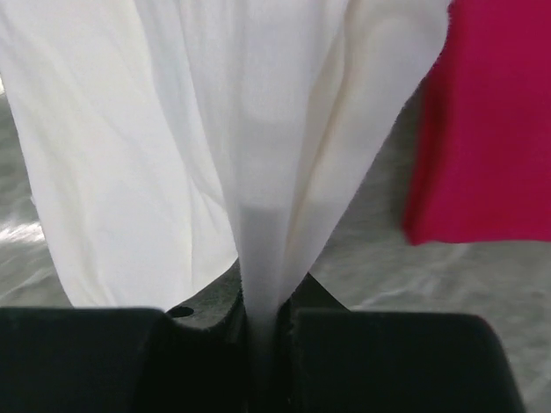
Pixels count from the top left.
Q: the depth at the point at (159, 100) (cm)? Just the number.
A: 21.2
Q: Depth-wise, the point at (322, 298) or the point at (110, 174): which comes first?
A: point at (322, 298)
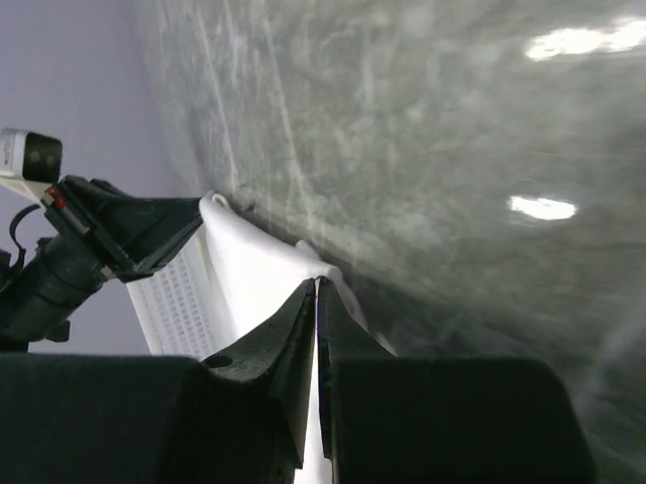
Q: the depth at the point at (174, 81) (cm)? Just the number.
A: 39.2
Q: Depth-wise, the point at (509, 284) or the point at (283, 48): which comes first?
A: point at (509, 284)
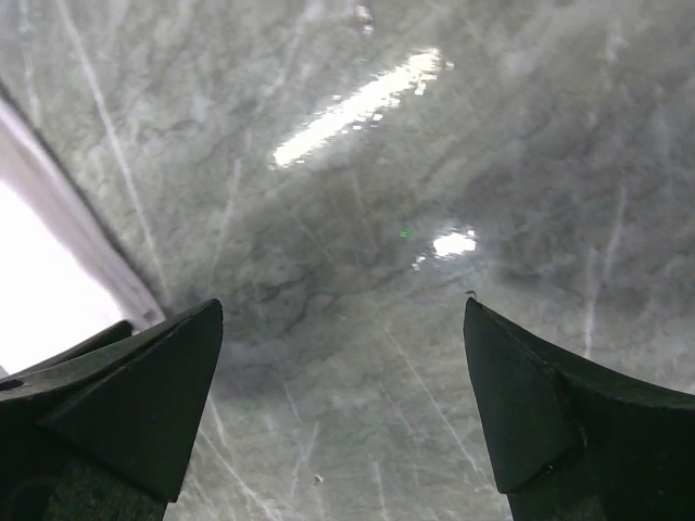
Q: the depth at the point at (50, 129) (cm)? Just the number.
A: 24.9
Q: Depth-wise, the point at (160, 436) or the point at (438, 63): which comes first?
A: point at (160, 436)
